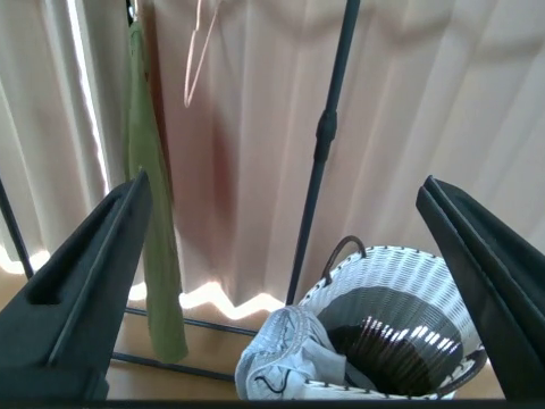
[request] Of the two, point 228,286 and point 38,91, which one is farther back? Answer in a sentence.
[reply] Point 228,286 is further.
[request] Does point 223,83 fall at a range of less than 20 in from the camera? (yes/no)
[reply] No.
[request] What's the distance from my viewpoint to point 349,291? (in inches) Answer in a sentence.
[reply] It's roughly 37.3 in from the lens.
